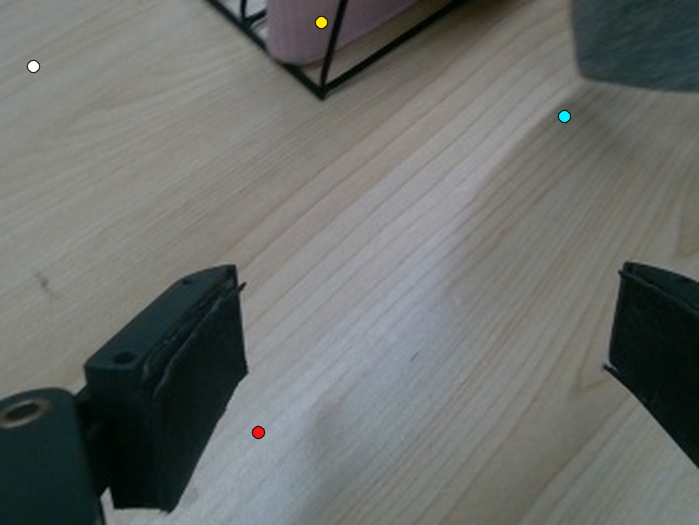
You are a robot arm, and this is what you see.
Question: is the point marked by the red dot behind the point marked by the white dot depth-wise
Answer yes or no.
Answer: no

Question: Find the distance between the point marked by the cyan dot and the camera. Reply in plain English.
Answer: Around 8.3 inches.

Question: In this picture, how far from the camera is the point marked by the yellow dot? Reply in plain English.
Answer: I'd say 8.3 inches.

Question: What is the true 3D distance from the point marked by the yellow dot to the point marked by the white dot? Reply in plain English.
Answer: About 5.8 inches, straight-line.

